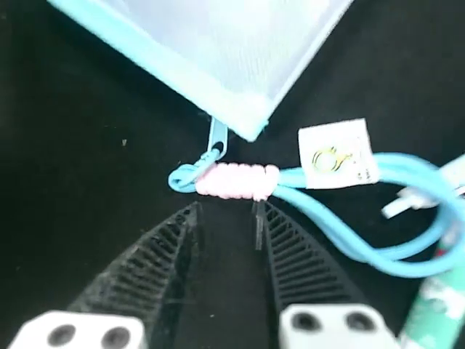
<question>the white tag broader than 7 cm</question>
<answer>no</answer>
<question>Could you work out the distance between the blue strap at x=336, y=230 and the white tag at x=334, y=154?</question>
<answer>3.4 cm</answer>
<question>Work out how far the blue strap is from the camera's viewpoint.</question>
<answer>14.4 cm</answer>
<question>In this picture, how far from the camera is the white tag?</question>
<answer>14.7 cm</answer>
